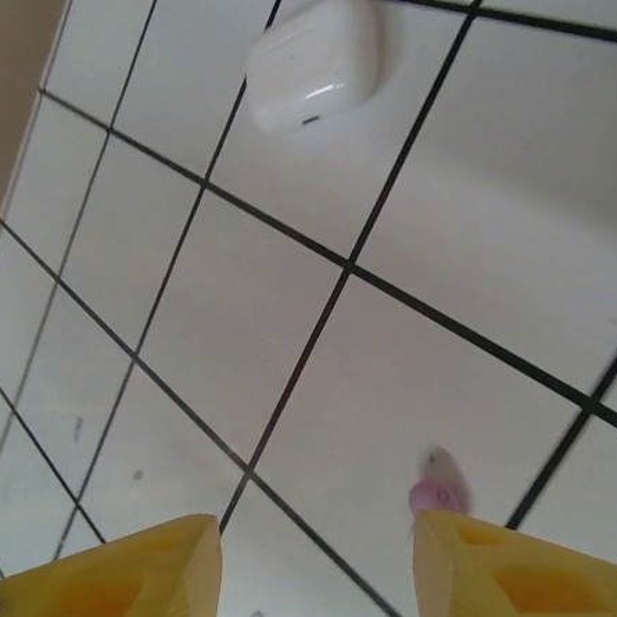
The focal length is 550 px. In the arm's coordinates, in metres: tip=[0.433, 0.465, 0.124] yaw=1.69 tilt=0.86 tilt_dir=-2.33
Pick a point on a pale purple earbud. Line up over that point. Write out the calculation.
Pale purple earbud: at (433, 491)
Where the gripper would land: (507, 485)
Gap right in the picture ≈ -0.022 m
Gap up in the picture ≈ -0.002 m
Picture right, in the arm's axes = (cos(yaw), sin(yaw)) = (cos(1.69), sin(1.69)) = (-0.119, 0.993)
Picture up, in the arm's axes = (-sin(yaw), cos(yaw)) = (-0.993, -0.119)
Move = gap right × picture right + gap up × picture up = -0.022 × (-0.119, 0.993) + (-0.002) × (-0.993, -0.119) = (0.005, -0.022) m
New position = tip + move = (0.433, 0.465) + (0.005, -0.022) = (0.438, 0.443) m
Length of the move = √(0.005² + (-0.022)²) = 0.023 m
Lined up to begin with (within 0.02 m)? 0.023 ≥ 0.02, so no
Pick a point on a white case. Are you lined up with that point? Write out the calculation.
White case: at (312, 63)
Where the gripper would land: (507, 485)
Gap right in the picture ≈ -0.054 m
Gap up in the picture ≈ 0.160 m
Picture right, in the arm's axes = (cos(yaw), sin(yaw)) = (cos(1.69), sin(1.69)) = (-0.119, 0.993)
Picture up, in the arm's axes = (-sin(yaw), cos(yaw)) = (-0.993, -0.119)
Move = gap right × picture right + gap up × picture up = -0.054 × (-0.119, 0.993) + 0.160 × (-0.993, -0.119) = (-0.152, -0.073) m
New position = tip + move = (0.433, 0.465) + (-0.152, -0.073) = (0.281, 0.392) m
Length of the move = √((-0.152)² + (-0.073)²) = 0.169 m
Lined up (within 0.02 m)? 0.169 ≥ 0.02, so no
